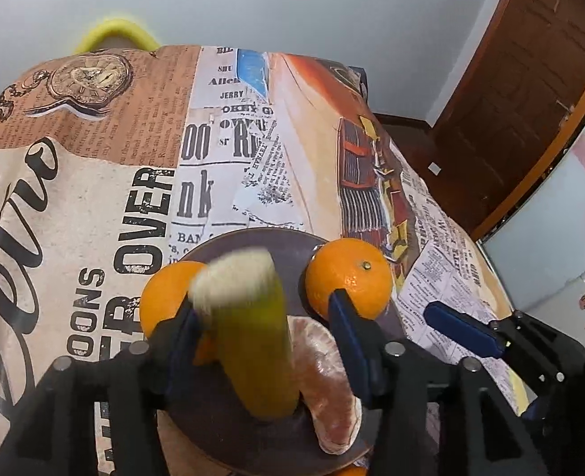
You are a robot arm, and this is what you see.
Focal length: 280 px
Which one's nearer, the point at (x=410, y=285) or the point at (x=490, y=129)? The point at (x=410, y=285), it seems.
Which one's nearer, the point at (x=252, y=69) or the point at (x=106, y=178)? The point at (x=106, y=178), it seems.
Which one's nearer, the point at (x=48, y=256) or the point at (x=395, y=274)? The point at (x=48, y=256), it seems.
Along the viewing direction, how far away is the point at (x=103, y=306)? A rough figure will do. I'd estimate 16 cm.
